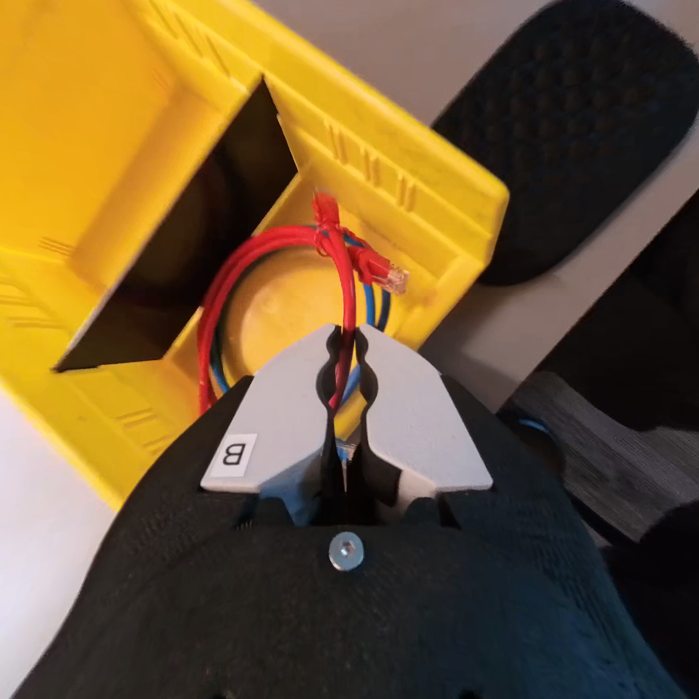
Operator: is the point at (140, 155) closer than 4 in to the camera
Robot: no
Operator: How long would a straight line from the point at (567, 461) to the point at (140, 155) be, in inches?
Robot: about 45.1 in
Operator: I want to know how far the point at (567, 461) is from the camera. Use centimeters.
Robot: about 87.1 cm
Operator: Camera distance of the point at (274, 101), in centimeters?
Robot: about 16.2 cm
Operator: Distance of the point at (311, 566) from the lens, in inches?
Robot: about 1.9 in
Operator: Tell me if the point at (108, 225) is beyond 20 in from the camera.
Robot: no
